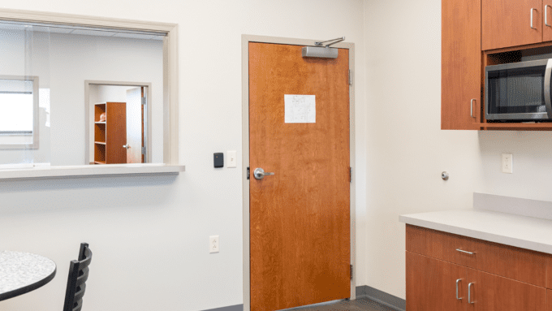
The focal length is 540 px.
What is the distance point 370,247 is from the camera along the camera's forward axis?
4.31m

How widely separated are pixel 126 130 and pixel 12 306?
3.54 m

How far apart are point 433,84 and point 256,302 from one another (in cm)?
195

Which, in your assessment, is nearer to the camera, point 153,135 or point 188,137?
point 188,137

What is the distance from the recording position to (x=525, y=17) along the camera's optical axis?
2.71m

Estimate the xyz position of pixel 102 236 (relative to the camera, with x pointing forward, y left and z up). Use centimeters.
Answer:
(331, 108, -51)

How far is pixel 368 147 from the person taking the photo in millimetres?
4304

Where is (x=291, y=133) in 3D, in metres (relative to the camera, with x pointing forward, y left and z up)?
(3.97, -0.11, 0.16)

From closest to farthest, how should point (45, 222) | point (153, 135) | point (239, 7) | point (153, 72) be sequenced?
point (45, 222)
point (239, 7)
point (153, 135)
point (153, 72)

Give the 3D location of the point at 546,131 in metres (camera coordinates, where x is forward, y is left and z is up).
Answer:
(3.03, -1.47, 0.13)

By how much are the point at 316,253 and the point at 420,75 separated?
150cm

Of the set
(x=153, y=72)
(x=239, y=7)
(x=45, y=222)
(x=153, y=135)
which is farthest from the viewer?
(x=153, y=72)

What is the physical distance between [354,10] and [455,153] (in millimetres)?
1428

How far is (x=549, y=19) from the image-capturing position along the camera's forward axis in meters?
2.61

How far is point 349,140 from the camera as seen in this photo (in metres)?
4.24

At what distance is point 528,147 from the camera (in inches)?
124

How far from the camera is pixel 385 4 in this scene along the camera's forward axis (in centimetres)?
407

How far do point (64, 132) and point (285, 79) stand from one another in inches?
115

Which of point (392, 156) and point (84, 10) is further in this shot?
point (392, 156)

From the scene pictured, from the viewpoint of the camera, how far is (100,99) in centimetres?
604

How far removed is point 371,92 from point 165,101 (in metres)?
1.64

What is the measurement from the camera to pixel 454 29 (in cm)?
309
